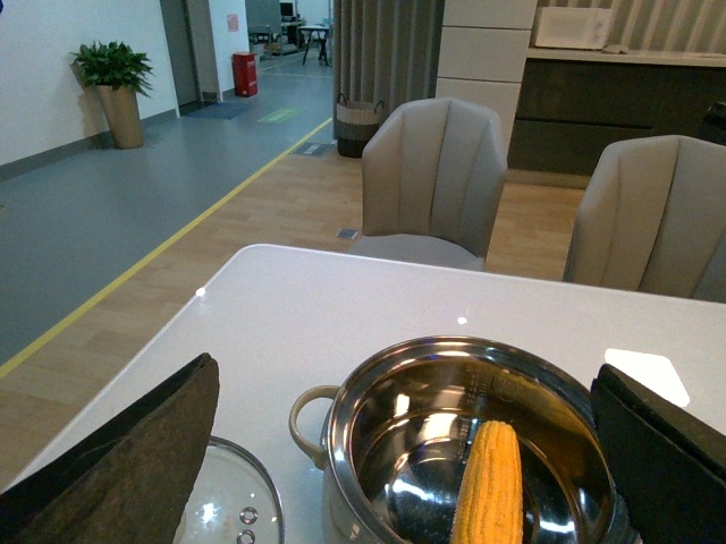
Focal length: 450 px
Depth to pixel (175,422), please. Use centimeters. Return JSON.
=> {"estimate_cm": 8.0}
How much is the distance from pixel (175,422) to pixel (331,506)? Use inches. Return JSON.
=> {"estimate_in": 12.2}
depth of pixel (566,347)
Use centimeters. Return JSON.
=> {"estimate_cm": 68.9}
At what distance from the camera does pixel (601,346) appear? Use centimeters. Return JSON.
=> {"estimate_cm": 69.5}
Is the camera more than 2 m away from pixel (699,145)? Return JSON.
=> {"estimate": false}
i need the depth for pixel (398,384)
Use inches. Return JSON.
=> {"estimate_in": 17.2}
